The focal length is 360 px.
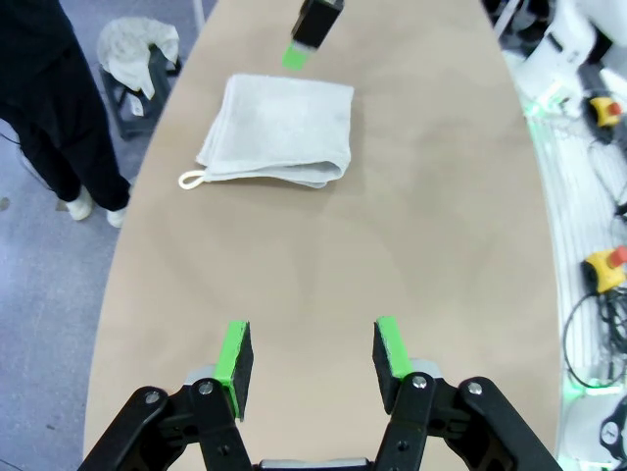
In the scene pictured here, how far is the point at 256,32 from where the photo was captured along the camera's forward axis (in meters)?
0.553

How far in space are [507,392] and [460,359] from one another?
3.31 inches

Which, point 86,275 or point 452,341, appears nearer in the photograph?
point 452,341

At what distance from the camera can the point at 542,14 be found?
4.834ft

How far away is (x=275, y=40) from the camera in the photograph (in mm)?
547

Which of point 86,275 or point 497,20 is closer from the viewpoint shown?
point 86,275

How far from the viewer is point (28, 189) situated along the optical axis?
136.3 centimetres

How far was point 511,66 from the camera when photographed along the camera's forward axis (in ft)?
2.509

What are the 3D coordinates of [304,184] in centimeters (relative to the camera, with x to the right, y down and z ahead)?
(-1.0, -7.3, 45.0)

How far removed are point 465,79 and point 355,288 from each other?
1.435ft

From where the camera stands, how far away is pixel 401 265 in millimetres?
419

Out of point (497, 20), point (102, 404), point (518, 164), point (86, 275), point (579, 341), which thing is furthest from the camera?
point (497, 20)

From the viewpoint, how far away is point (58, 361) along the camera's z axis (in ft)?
3.674

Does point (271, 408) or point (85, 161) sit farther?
point (85, 161)

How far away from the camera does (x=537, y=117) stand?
0.724 metres

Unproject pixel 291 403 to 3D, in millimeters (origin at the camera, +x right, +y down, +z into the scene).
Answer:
(-22, 173, 355)

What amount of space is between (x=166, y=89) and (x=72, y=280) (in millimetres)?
877

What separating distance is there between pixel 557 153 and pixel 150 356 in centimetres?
91.1

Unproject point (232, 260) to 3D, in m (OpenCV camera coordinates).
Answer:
(-0.092, 0.021, 0.406)

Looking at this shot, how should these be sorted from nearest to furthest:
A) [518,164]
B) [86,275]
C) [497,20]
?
[518,164] < [86,275] < [497,20]

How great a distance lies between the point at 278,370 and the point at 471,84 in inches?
21.97

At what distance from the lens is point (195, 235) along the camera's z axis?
1.358 feet

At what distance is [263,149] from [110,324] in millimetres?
297
